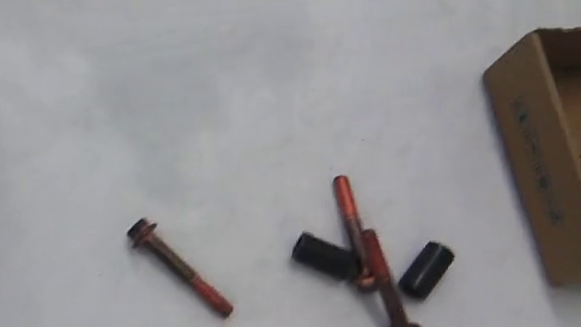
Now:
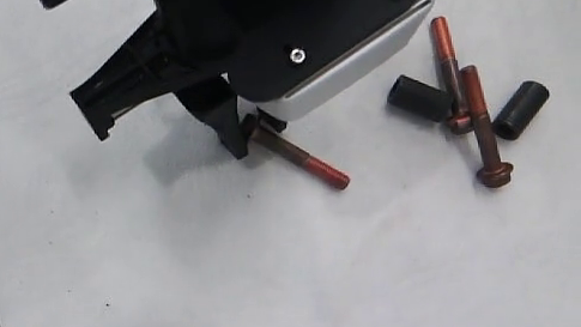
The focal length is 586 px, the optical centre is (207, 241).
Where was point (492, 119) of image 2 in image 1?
[397, 280]
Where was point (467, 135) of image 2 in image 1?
[374, 294]
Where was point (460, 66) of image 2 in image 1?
[363, 227]
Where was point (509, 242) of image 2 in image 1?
out of view
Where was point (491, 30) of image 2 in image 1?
[396, 189]
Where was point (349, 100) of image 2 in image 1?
[253, 255]
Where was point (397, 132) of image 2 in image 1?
[302, 290]
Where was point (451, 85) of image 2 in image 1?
[354, 244]
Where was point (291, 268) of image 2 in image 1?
out of view
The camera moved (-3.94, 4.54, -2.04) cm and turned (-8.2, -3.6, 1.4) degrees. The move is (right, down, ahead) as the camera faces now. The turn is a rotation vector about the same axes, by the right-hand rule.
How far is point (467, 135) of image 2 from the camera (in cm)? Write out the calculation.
Match in image 1: (374, 294)
Lens distortion: small
Without the rotation = (374, 294) rotated by (8.2, 3.6, -1.4) degrees = (414, 206)
Disparity in y = 206 - 135 = 71 px
Pixels from centre = 206 - 241 = -35 px
Depth = (focal length × move down - pixels from centre × move ahead) / disparity = (586 × 4.54 - (-35) × (-2.04)) / 71 = (2660.44 - 71.4) / 71 = 2589.04 / 71 = 36.5 cm
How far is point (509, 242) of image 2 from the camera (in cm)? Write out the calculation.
Match in image 1: out of view, so can't triangulate
Depth by eye ≈ 36.5 cm
